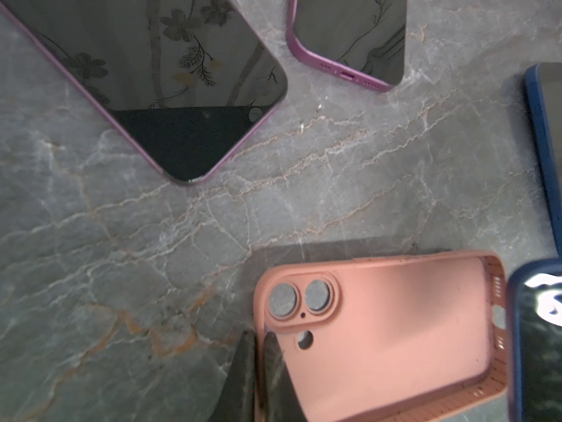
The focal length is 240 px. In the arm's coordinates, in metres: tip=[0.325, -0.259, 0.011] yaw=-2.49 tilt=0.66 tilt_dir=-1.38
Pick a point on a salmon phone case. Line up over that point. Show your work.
Salmon phone case: pixel (396, 352)
Spot straight below the gripper: (251, 339)
Gap right in the picture ≈ 0.076 m
Gap up in the picture ≈ -0.015 m
Picture right, in the arm's axes = (cos(yaw), sin(yaw)) = (cos(-2.49), sin(-2.49)) = (-0.795, -0.606)
Picture up, in the arm's axes = (-sin(yaw), cos(yaw)) = (0.606, -0.795)
Move = gap right · picture right + gap up · picture up = 0.076 · (-0.795, -0.606) + (-0.015) · (0.606, -0.795) = (-0.070, -0.034) m
Goal = tip + move = (0.325, -0.259) + (-0.070, -0.034) = (0.255, -0.293) m
Length of the move = √((-0.070)² + (-0.034)²) = 0.078 m
Lined up to begin with (within 0.02 m)? 0.078 ≥ 0.02, so no
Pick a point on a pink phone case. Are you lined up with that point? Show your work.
Pink phone case: pixel (61, 68)
Spot straight below the gripper: (251, 339)
Gap right in the picture ≈ -0.071 m
Gap up in the picture ≈ 0.093 m
Picture right, in the arm's axes = (cos(yaw), sin(yaw)) = (cos(-2.49), sin(-2.49)) = (-0.795, -0.606)
Picture up, in the arm's axes = (-sin(yaw), cos(yaw)) = (0.606, -0.795)
Move = gap right · picture right + gap up · picture up = -0.071 · (-0.795, -0.606) + 0.093 · (0.606, -0.795) = (0.113, -0.031) m
Goal = tip + move = (0.325, -0.259) + (0.113, -0.031) = (0.438, -0.290) m
Length of the move = √(0.113² + (-0.031)²) = 0.117 m
Lined up (within 0.02 m)? 0.117 ≥ 0.02, so no
